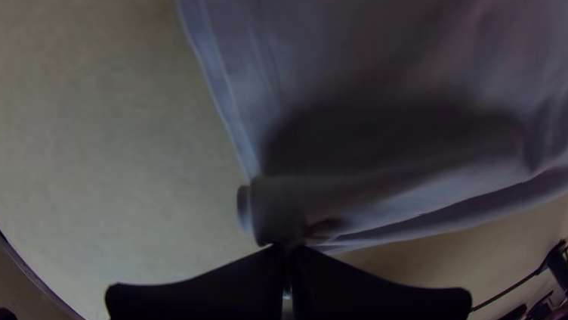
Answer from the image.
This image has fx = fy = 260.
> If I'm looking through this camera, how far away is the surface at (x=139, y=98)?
Around 0.099 metres.
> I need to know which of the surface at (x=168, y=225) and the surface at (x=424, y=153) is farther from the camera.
It would be the surface at (x=168, y=225).
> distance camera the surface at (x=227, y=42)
Estimated at 0.086 metres.
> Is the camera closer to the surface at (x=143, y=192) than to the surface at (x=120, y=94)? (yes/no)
No
